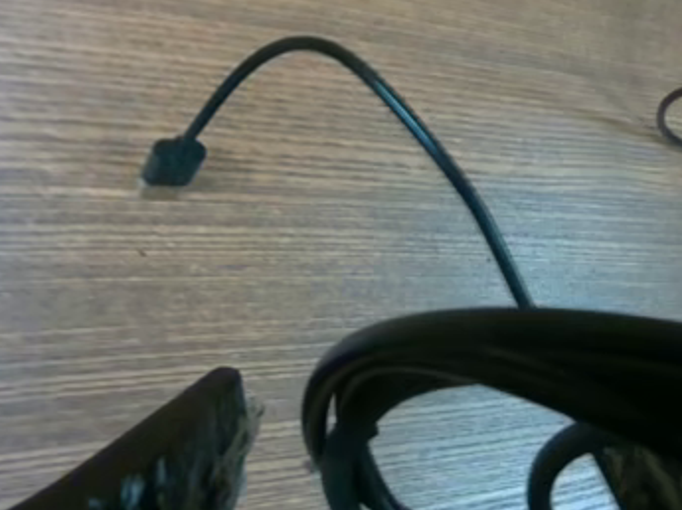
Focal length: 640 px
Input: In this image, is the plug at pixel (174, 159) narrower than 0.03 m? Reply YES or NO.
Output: YES
